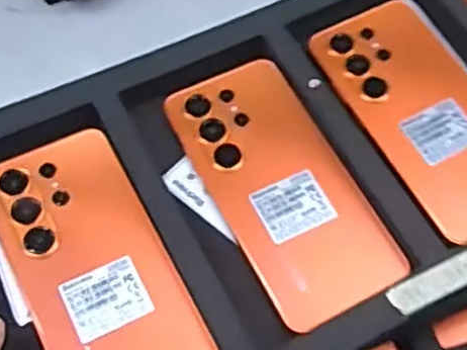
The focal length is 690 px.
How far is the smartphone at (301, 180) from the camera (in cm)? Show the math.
Opposite edges: (219, 73), (356, 306)
Physical size across the view ≈ 15.7 cm
Apparent size = √((356 − 219)² + (306 − 73)²) = 270 px
Depth = focal length × physical size / apparent size = 690 × 15.7 / 270 = 40.1 cm
